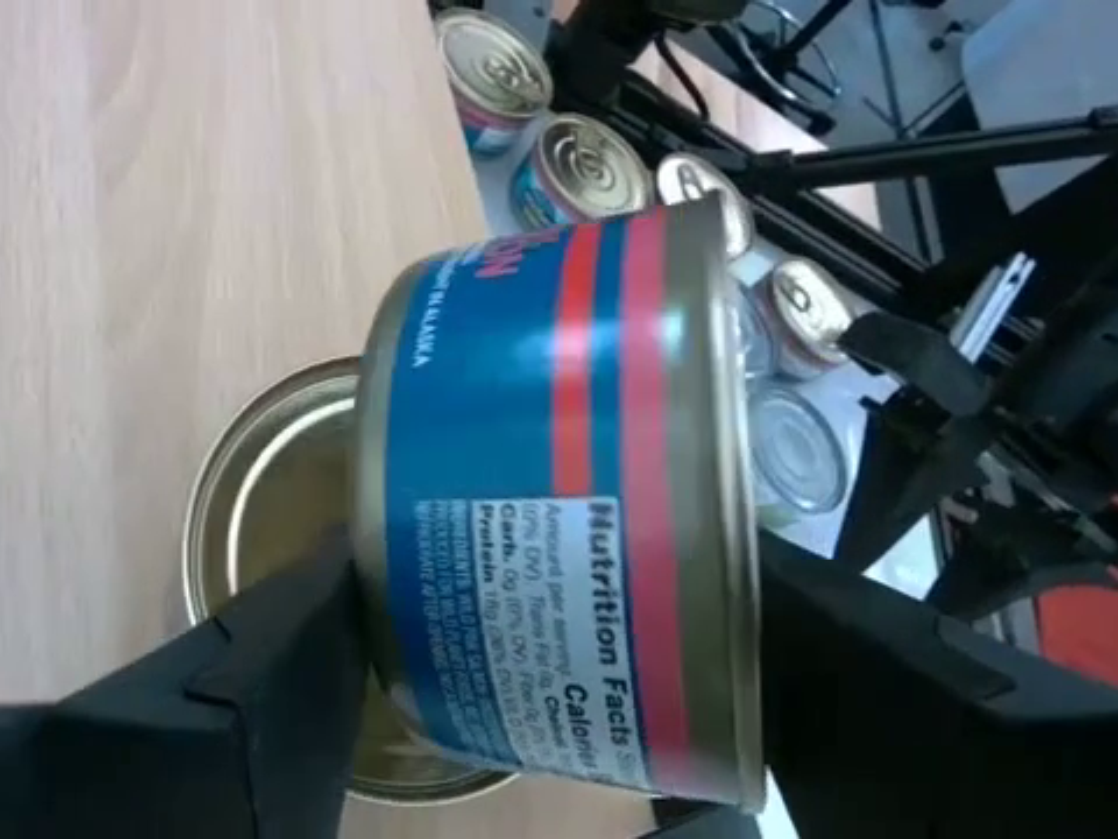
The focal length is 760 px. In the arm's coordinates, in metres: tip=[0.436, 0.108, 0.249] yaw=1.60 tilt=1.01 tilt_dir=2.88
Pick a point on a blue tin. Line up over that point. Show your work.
Blue tin: pixel (571, 492)
Where the gripper would land: (543, 559)
Gap right in the image ≈ -0.013 m (as if seen from straight overhead; perspective puts the point's pixel right of the landing spot)
Gap up in the image ≈ -0.008 m (as if seen from straight overhead; perspective puts the point's pixel above the landing spot)
Image right, in the arm's axes = (cos(yaw), sin(yaw)) = (cos(1.60), sin(1.60)) = (-0.029, 1.000)
Image up, in the arm's axes = (-sin(yaw), cos(yaw)) = (-1.000, -0.029)
Move = gap right * image right + gap up * image up = -0.013 * (-0.029, 1.000) + (-0.008) * (-1.000, -0.029) = (0.008, -0.013) m
Target = tip + move = (0.436, 0.108) + (0.008, -0.013) = (0.444, 0.095) m
Length of the move = sqrt(0.008^2 + (-0.013)^2) = 0.015 m
Lined up before moving (within 0.02 m)? 0.015 < 0.02, so yes
